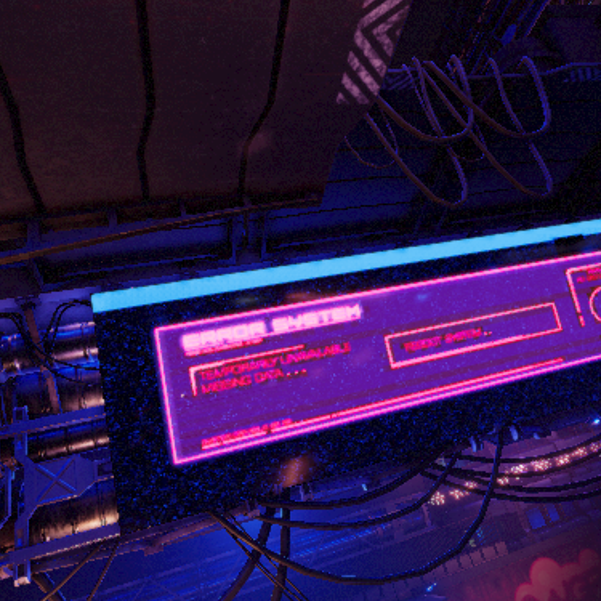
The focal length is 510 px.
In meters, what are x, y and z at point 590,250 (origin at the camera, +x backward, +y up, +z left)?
(-12.88, 1.31, -7.46)

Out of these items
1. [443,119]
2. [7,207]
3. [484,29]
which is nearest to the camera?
[7,207]

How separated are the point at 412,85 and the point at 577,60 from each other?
16.1 m

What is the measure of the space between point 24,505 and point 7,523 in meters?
0.57

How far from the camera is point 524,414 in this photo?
11656 millimetres

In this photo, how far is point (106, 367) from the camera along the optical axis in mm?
9780

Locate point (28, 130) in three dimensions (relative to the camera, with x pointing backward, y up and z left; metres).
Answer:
(-3.60, 1.21, 1.92)

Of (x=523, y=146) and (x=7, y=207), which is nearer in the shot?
(x=7, y=207)

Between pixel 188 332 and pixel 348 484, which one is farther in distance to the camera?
pixel 348 484

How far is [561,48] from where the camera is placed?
791 inches

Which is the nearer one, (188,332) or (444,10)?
(188,332)

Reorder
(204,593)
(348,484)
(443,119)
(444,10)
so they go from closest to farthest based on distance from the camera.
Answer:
(443,119)
(348,484)
(204,593)
(444,10)

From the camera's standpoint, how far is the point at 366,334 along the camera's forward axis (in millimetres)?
11084

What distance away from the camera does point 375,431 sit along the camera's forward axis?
10.8m

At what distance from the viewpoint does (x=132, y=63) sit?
333 centimetres

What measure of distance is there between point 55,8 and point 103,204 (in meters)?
1.84

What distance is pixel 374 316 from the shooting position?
11192 mm

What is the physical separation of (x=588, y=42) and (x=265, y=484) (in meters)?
21.9

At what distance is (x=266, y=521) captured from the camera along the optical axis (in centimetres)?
1040

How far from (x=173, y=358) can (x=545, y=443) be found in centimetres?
3431

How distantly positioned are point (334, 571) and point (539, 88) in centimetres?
3080

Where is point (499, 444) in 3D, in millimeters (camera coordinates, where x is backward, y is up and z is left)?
(-11557, -3178, -4448)

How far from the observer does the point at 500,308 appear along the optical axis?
39.3 feet
